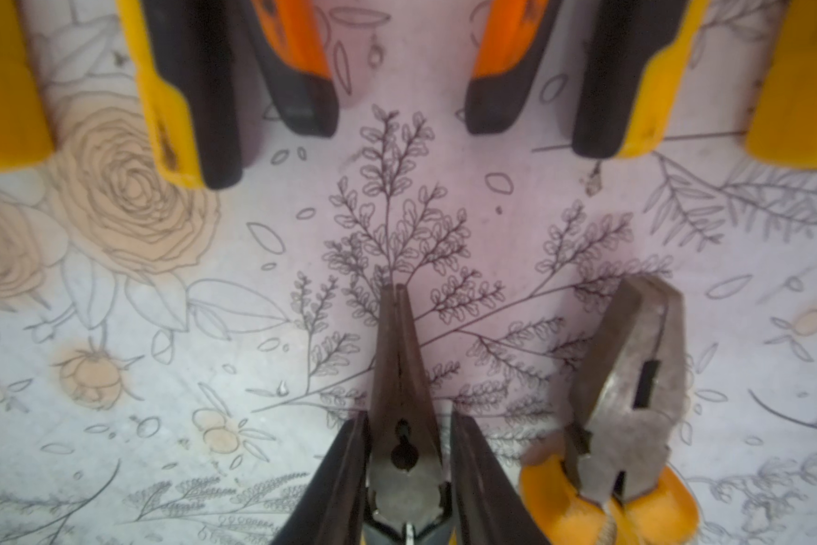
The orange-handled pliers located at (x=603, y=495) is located 0.056 m from the end effector's fingertips.
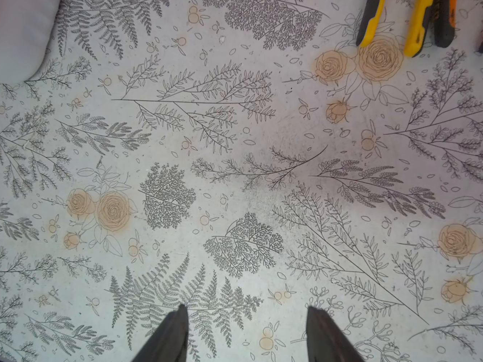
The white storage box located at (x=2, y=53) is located 0.305 m from the end effector's fingertips.
